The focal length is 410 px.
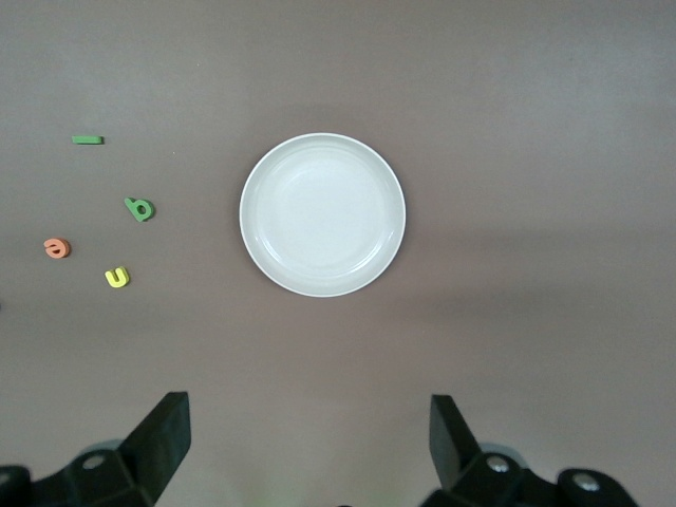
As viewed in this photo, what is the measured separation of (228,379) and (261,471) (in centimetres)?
16.0

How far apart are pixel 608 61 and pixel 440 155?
8.61 inches

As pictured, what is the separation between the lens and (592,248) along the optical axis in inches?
20.73

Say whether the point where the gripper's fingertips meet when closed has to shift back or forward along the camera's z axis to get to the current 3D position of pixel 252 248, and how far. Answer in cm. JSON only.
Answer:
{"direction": "forward", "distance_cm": 33.6}

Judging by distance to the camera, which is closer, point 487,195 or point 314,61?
point 314,61

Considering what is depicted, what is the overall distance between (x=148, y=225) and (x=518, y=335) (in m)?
0.507

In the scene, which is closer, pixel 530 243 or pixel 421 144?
pixel 421 144

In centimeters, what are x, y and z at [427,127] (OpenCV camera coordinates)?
(10.3, -15.2, 48.6)

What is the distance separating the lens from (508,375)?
0.569 meters

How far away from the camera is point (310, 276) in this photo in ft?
1.709

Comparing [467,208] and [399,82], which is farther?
[467,208]

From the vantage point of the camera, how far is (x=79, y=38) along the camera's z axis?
1.490 feet

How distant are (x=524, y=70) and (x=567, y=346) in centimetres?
36.7

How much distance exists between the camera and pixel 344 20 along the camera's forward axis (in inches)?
17.92

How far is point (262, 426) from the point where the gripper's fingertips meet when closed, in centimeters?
47.4

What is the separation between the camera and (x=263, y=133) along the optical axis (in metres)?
0.486

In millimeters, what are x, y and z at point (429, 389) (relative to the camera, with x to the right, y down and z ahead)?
(125, 189, 574)

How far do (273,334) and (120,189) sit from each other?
26.4 cm

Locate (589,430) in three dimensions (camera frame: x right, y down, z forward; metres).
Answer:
(0.364, 0.256, 0.591)

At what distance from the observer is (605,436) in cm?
59.3

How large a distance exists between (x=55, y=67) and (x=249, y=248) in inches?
11.82

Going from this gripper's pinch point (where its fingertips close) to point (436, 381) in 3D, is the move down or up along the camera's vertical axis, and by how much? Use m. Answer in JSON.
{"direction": "down", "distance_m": 0.118}

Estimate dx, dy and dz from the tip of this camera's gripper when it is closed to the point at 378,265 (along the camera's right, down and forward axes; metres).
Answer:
(0.058, -0.047, 0.346)

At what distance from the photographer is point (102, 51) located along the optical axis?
45.8 centimetres

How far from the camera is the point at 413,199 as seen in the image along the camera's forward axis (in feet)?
1.664
